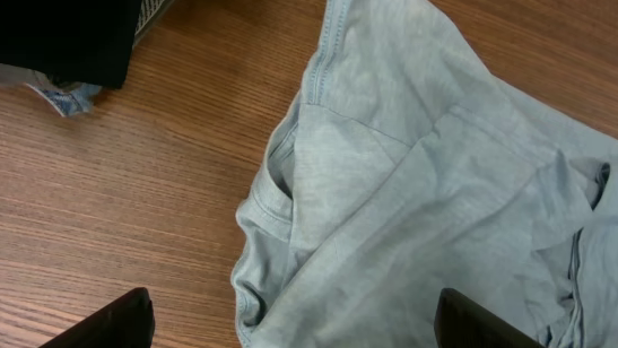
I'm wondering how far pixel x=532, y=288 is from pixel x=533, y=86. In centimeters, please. It comes to 14.2 cm.
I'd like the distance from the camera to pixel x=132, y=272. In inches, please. The depth is 8.7 in.
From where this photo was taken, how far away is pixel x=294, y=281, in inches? 8.6 in from the camera.
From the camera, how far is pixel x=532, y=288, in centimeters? Pixel x=532, y=288 sits about 25.5 cm away.
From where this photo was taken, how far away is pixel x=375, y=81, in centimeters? 24.1 cm, roughly.
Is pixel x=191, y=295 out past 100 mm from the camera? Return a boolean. True
